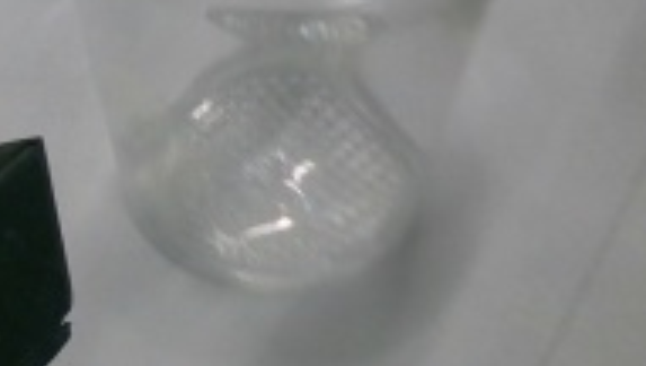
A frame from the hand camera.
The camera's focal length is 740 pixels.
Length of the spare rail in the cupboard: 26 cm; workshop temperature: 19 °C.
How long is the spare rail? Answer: The spare rail is 26 cm long.
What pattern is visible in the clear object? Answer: It has a fine grid-like pattern of small bumps or squares.
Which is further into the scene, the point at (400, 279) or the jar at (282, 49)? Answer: The jar at (282, 49)
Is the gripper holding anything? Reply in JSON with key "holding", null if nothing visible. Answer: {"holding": null}
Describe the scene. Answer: A clear, see-through object with a rounded shape and bright glints sits on a plain, pale grey surface. A dark, angular shape juts in at the left edge. The picture is rather blurry, and a soft shadow falls to the lower right.
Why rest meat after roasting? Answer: So it keeps its juices
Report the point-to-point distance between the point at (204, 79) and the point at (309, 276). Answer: ~2.7 inches
